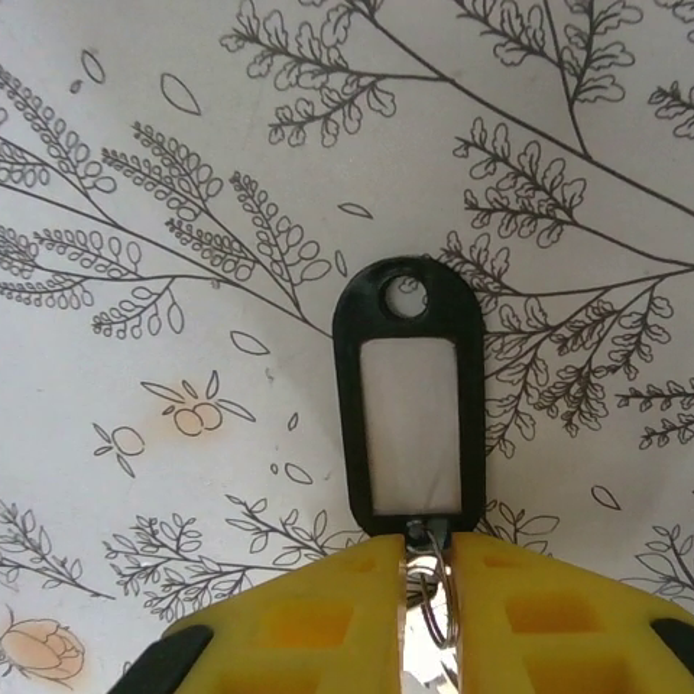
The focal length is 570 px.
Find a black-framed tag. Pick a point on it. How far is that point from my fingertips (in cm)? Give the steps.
Where the fingertips would meet: pixel (429, 561), depth ≈ 9.3 cm
Black-framed tag: pixel (407, 396), depth ≈ 8.8 cm
Ahead = object depth - fingertip depth = 8.8 - 9.3 = -0.5 cm
Right of the fingertips ≈ -0.4 cm
Down from the fingertips ≈ -2.8 cm
Distance = √(ahead² + right² + down²) = √((-0.5)² + (-0.4)² + (-2.8)²) = 2.9 cm
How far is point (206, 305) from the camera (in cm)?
8.8
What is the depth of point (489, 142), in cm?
7.5
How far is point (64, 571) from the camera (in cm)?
10.9
